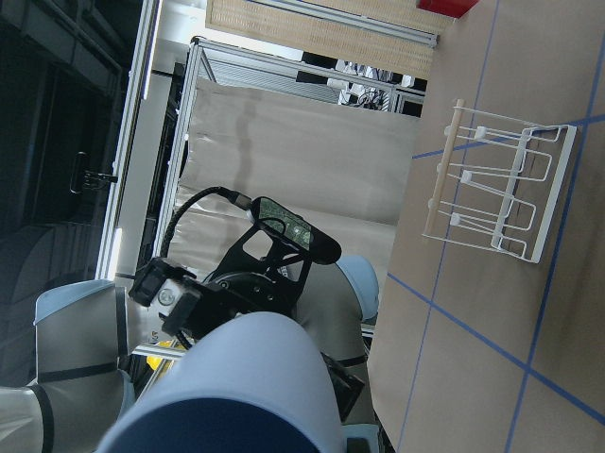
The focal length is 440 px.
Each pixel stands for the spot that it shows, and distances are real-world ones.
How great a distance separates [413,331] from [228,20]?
1.447 meters

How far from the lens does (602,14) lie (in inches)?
26.46

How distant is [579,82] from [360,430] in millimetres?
645

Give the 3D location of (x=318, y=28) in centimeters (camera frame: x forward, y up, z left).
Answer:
(182.7, 82.4, -6.4)

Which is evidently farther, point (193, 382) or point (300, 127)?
point (300, 127)

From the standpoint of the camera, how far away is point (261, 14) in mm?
1794

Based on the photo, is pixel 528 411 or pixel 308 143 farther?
pixel 308 143

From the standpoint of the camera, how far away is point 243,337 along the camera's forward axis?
0.525ft

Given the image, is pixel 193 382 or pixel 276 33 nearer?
pixel 193 382

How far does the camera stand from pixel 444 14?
4.250 feet

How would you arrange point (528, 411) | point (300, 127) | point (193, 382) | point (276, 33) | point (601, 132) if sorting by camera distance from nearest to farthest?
point (193, 382) → point (601, 132) → point (528, 411) → point (276, 33) → point (300, 127)

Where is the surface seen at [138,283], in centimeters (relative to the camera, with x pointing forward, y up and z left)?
(28.6, -3.9, 10.8)

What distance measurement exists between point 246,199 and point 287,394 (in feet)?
0.854

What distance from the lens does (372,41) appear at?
72.83 inches

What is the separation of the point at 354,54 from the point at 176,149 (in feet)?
2.886

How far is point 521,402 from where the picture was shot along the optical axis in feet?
2.281

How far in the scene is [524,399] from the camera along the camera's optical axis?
691mm

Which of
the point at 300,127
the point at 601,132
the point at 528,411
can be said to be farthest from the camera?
the point at 300,127

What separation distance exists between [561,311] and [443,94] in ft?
2.687

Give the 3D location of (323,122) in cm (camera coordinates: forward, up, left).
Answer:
(198.3, 46.8, -9.6)

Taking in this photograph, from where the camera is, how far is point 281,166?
197.7cm

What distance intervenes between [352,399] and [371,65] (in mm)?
1829

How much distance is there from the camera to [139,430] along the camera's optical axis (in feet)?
0.442
